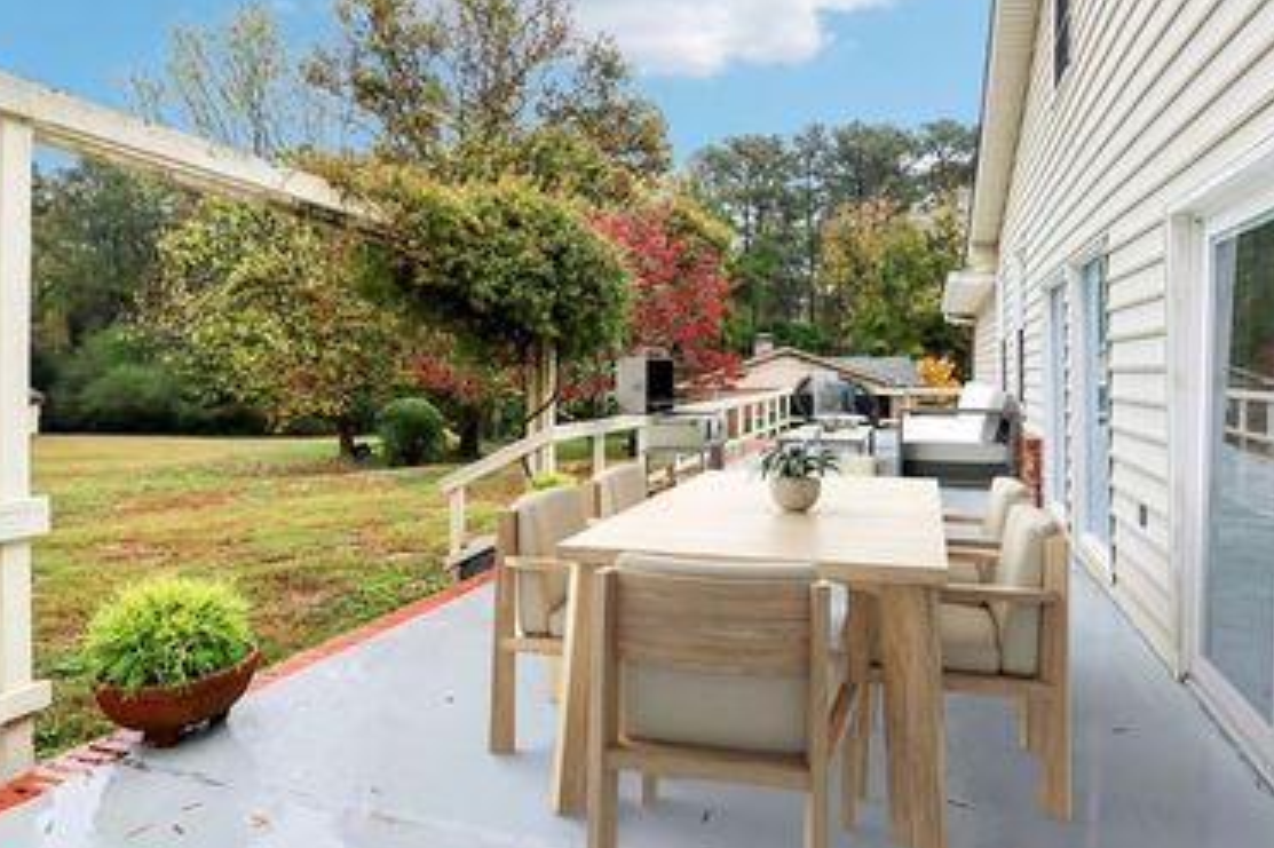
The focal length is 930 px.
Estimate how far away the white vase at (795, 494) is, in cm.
325.0
